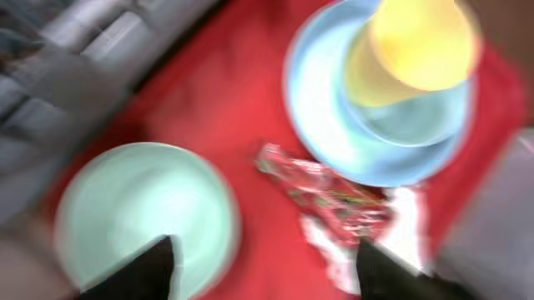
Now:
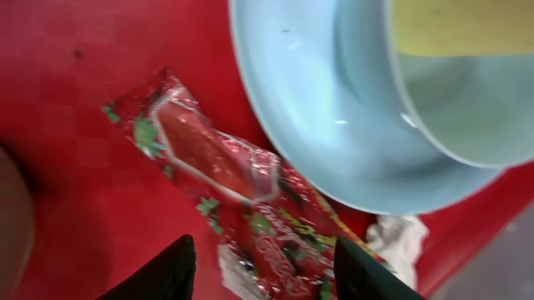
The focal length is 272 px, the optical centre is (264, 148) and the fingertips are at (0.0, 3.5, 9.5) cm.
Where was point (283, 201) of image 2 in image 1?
[329, 186]
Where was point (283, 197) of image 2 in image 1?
[329, 184]
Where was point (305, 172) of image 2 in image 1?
[337, 172]
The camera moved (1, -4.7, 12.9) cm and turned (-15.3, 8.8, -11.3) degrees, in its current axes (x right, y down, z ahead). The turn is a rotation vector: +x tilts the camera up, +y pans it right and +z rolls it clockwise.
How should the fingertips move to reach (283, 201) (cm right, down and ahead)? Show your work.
Same point in image 1: (329, 186)
Lens distortion: small
With the camera's turn undone = (329, 186) rotated by (15.3, -8.8, 11.3) degrees = (285, 121)
Disparity in y = 121 - 201 = -80 px
Pixels from centre = 121 - 148 = -27 px
Depth = (focal length * move down - pixels from centre * move ahead) / disparity = (272 * (-4.7) - (-27) * 12.9) / (-80) = (-1278.4 - (-348.3)) / (-80) = -930.1 / (-80) = 11.6 cm
Right of the camera = (x - centre x) * depth / focal length = (283 - 264) * 11.6 / 272 = 0.8 cm
Down from the camera = (y - centre y) * depth / focal length = (201 - 148) * 11.6 / 272 = 2.3 cm
From the fingertips = (right, down, depth) - fingertips = (0.8, 2.3, 11.6) - (0.0, 3.5, 9.5) = (0.8, -1.2, 2.1) cm
Between the fingers? no
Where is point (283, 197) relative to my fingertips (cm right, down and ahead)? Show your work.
Same point in image 1: (329, 184)
Lens distortion: small
With the camera's turn undone = (329, 184) rotated by (15.3, -8.8, 11.3) degrees = (285, 119)
Disparity in y = 119 - 197 = -78 px
Pixels from centre = 119 - 148 = -29 px
Depth = (focal length * move down - pixels from centre * move ahead) / disparity = (272 * (-4.7) - (-29) * 12.9) / (-78) = (-1278.4 - (-374.1)) / (-78) = -904.3 / (-78) = 11.6 cm
Right of the camera = (x - centre x) * depth / focal length = (283 - 264) * 11.6 / 272 = 0.8 cm
Down from the camera = (y - centre y) * depth / focal length = (197 - 148) * 11.6 / 272 = 2.1 cm
From the fingertips = (right, down, depth) - fingertips = (0.8, 2.1, 11.6) - (0.0, 3.5, 9.5) = (0.8, -1.4, 2.1) cm
Between the fingers? no
